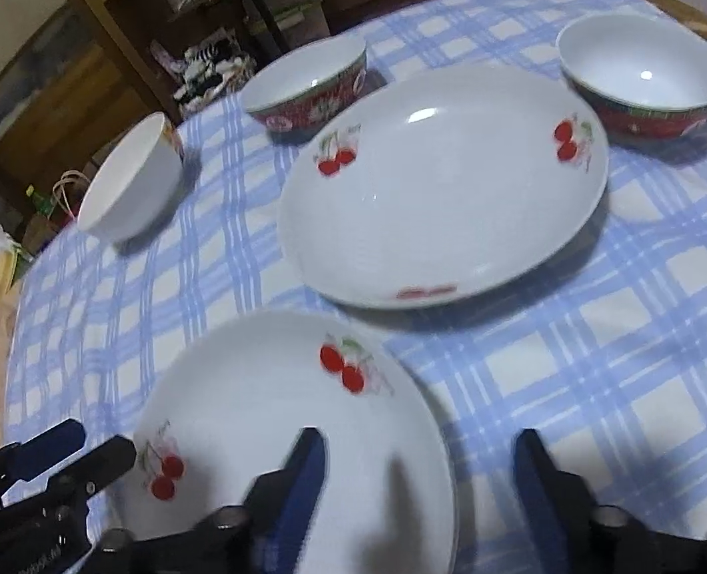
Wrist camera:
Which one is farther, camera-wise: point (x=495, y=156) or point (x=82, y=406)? From the camera's viewpoint, the farther of point (x=495, y=156) and point (x=82, y=406) is point (x=82, y=406).
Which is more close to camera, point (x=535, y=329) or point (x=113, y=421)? Out of point (x=535, y=329) and point (x=113, y=421), closest to the camera is point (x=535, y=329).
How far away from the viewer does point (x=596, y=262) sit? Looking through the camera, point (x=596, y=262) is about 0.171m away.
